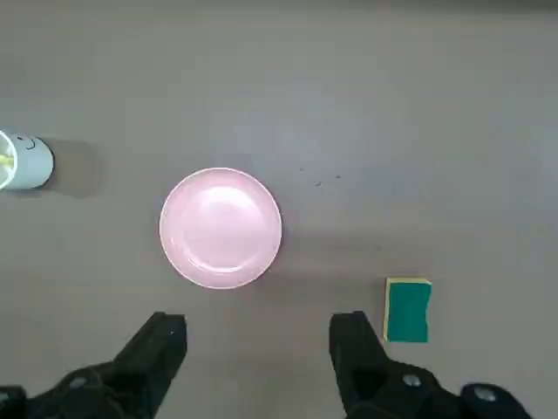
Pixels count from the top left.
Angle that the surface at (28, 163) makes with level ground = 89 deg
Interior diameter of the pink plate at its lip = 18.6 cm
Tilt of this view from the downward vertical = 5 deg
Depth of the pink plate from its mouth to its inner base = 1.6 cm
